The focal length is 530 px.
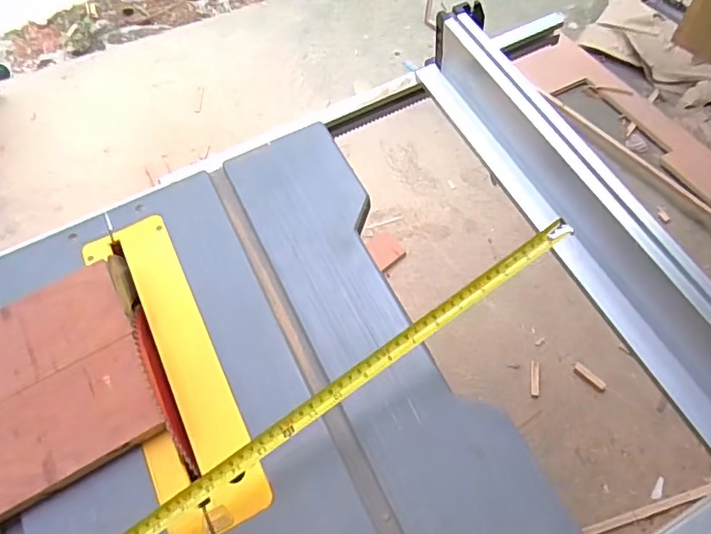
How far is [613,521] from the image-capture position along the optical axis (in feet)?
3.883

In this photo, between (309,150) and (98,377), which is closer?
(98,377)

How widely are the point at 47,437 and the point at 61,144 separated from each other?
1425 millimetres

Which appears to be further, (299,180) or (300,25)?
(300,25)

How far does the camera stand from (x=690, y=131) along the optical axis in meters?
1.511

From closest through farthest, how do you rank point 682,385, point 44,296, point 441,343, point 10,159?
point 682,385, point 44,296, point 441,343, point 10,159

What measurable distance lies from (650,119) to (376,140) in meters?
0.822

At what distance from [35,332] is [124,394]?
0.120 m

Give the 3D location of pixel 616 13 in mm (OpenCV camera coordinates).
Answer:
(867, -840, 1705)

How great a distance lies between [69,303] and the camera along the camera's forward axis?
0.570 metres

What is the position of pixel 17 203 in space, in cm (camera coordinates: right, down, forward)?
(-94.2, -17.9, 157.4)

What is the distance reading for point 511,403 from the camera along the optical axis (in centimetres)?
130.4

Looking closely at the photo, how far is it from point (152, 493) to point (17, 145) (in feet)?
5.157

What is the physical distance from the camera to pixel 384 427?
1.679 feet

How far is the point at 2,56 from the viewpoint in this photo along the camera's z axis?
1968 millimetres

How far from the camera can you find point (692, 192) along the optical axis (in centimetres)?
139.3

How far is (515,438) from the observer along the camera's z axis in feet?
1.581

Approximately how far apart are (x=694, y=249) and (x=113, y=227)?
1.434 meters

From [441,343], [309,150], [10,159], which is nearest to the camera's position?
[309,150]

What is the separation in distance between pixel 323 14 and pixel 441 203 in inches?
33.96

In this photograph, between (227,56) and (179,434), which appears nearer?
(179,434)

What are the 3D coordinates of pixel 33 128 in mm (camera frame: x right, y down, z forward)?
(-982, -425, 1722)

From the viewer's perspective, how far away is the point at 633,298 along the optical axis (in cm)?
52.6
